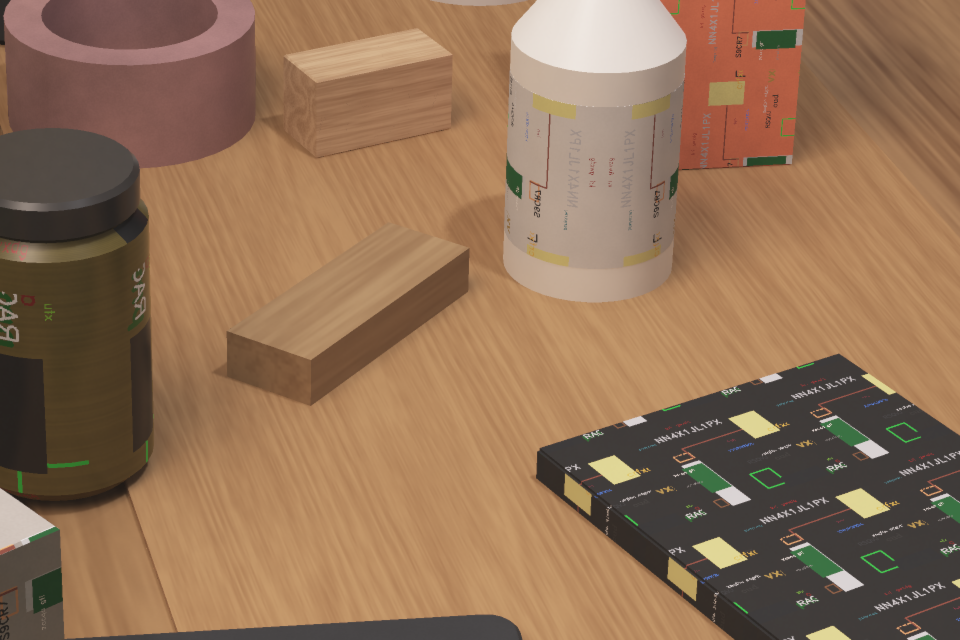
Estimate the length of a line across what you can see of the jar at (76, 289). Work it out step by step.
Actual span ≈ 12.8 cm
Endpoints: (76, 498), (77, 130)
Span in pixels = √((77 - 76)² + (498 - 130)²) = 368 px
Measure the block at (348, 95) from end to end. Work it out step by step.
Actual span ≈ 7.4 cm
Endpoints: (284, 109), (451, 75)
Span in pixels = √((451 - 284)² + (109 - 75)²) = 170 px
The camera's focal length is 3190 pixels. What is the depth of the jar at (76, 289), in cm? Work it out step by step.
Depth = focal length × actual span / span in pixels = 3190 × 12.8 / 368 = 111.0 cm
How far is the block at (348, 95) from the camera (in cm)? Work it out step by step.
Depth = focal length × actual span / span in pixels = 3190 × 7.4 / 170 = 138.9 cm
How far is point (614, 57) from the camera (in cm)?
121.4
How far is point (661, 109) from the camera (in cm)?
123.1
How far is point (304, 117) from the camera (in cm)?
136.7
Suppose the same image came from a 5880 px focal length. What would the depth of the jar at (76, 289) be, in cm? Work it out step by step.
Depth = focal length × actual span / span in pixels = 5880 × 12.8 / 368 = 204.5 cm
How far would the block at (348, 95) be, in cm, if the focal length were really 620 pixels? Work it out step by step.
Depth = focal length × actual span / span in pixels = 620 × 7.4 / 170 = 27.0 cm
